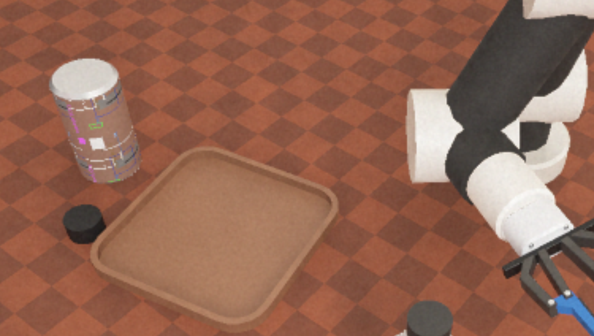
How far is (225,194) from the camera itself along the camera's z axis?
860 millimetres

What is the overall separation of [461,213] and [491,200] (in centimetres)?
16.5

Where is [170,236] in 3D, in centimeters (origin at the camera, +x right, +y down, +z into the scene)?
(-12.8, 7.2, 81.9)

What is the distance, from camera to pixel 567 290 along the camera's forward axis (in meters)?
0.583

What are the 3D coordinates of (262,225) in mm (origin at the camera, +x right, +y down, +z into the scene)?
(-35, 61, 822)

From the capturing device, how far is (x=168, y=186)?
34.39 inches

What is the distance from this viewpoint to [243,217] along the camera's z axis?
83.2 cm

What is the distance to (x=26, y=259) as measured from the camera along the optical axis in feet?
2.668

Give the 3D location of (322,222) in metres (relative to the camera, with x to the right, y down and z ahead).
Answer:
(0.027, 0.058, 0.821)

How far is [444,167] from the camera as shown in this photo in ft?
2.379

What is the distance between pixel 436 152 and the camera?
2.354ft

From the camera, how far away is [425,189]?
85.2 centimetres

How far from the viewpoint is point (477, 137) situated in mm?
699

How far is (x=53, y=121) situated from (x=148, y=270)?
0.274 meters
